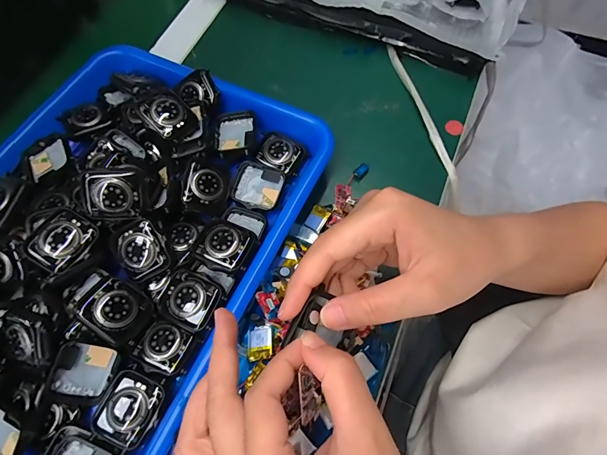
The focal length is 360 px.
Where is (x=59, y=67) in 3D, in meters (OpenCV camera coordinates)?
(-0.671, -0.440, 0.982)

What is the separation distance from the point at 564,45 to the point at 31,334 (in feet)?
2.870

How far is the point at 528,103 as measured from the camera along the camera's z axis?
655 millimetres

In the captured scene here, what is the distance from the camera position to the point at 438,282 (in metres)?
0.179

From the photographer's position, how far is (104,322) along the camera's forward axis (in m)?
0.229

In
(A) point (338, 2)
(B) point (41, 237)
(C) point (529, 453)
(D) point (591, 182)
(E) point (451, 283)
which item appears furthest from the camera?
(D) point (591, 182)

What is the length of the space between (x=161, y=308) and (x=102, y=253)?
0.057 meters

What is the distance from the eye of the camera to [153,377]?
231 mm

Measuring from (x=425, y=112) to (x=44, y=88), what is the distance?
42.48 inches

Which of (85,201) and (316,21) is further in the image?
(316,21)

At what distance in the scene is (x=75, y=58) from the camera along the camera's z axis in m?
0.990

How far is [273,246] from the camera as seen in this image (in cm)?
28.0

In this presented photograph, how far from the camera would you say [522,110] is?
2.147 feet

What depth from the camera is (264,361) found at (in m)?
0.246

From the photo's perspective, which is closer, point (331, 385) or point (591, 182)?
point (331, 385)

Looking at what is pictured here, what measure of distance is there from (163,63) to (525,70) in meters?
0.648

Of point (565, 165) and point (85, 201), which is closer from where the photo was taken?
point (85, 201)

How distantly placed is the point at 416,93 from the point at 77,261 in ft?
1.054

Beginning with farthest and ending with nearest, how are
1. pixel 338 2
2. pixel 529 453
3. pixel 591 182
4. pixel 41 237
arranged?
pixel 591 182 > pixel 338 2 > pixel 41 237 > pixel 529 453

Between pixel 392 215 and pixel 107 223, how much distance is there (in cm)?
19.9

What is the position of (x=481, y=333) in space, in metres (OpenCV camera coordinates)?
(0.159, 0.094, 0.319)

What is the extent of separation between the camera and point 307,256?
0.592 feet

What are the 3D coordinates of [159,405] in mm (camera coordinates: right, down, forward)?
(-91, 113, 226)
